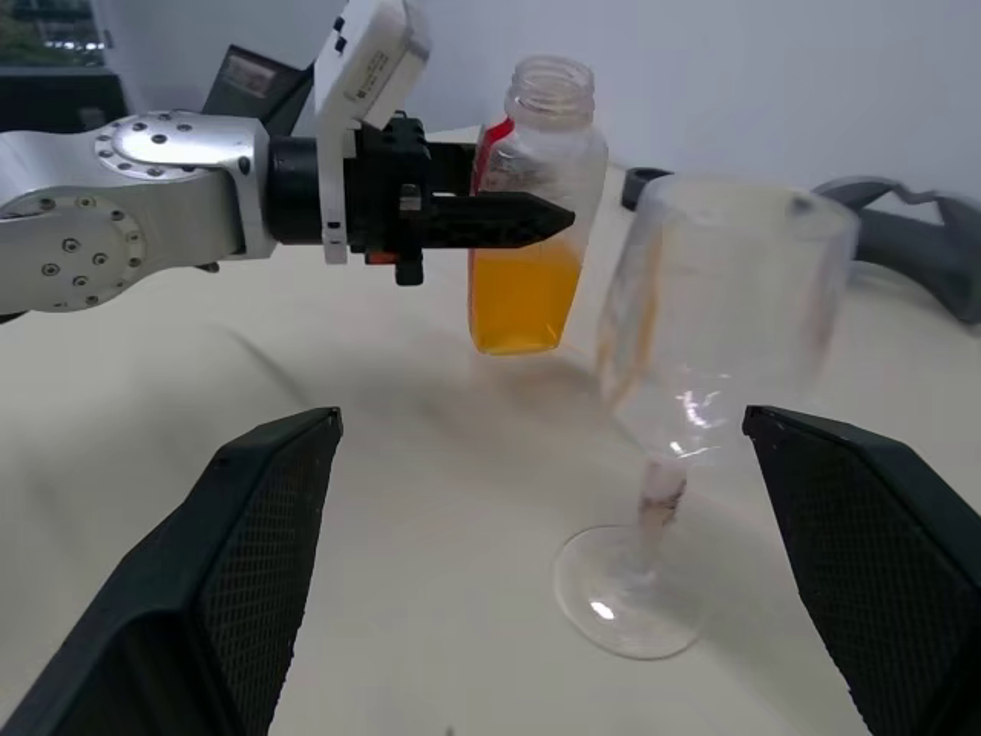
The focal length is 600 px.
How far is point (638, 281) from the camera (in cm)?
17.9
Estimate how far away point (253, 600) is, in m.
0.066
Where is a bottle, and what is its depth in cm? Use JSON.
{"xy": [546, 152], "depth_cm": 28.8}
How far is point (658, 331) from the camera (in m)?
0.176
